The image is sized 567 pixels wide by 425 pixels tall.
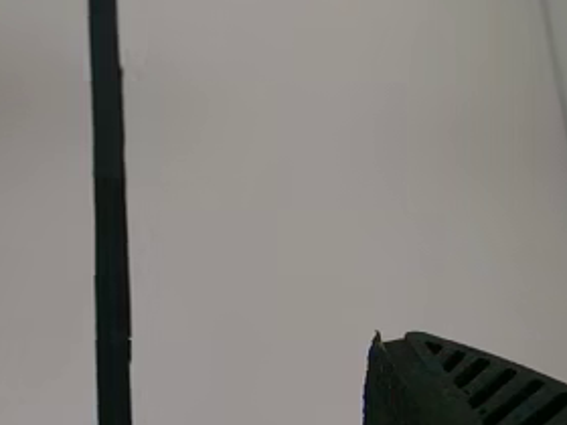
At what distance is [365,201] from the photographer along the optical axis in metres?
0.50

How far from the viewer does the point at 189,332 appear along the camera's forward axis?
43.4 centimetres

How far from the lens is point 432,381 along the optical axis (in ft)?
0.34

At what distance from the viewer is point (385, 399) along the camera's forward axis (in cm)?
11.0

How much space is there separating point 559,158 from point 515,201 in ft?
0.17

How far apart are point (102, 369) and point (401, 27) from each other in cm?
30.6

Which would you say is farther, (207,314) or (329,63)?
(329,63)

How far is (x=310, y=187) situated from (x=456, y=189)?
0.10 meters

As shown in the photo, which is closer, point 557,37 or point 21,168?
point 21,168

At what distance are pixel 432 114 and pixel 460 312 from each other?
5.19 inches

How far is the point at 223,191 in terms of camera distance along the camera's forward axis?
0.47 meters

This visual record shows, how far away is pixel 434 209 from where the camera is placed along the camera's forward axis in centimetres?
51.9

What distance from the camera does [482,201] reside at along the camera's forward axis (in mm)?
534

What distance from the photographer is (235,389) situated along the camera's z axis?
0.43 meters

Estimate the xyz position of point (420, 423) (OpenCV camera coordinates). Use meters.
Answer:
(0.016, 0.025, 0.097)

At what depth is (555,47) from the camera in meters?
0.60

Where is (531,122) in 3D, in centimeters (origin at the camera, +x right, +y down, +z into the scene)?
(16.2, -5.8, 57.1)

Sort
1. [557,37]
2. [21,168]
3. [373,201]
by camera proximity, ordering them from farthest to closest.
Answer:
1. [557,37]
2. [373,201]
3. [21,168]

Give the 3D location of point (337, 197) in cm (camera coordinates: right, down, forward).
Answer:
(3.1, -0.8, 49.8)

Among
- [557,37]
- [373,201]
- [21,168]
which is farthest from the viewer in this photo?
[557,37]

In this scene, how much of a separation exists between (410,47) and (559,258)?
167 millimetres

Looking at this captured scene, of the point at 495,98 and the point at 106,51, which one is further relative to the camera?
the point at 495,98

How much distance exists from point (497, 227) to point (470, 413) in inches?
17.66
